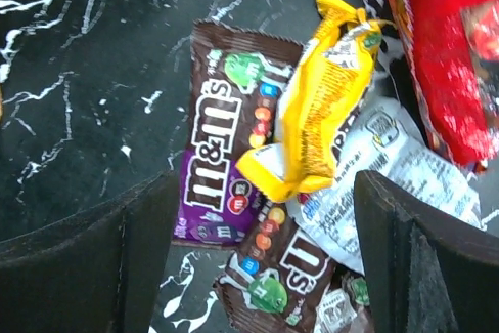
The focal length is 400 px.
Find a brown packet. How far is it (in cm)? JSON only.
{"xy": [293, 277], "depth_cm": 21.0}
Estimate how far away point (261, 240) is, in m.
0.22
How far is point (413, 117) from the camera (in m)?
0.24
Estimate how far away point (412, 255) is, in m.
0.09
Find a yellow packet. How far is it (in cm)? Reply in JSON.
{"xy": [314, 108], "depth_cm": 20.1}
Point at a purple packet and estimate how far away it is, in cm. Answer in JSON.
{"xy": [217, 154], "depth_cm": 21.8}
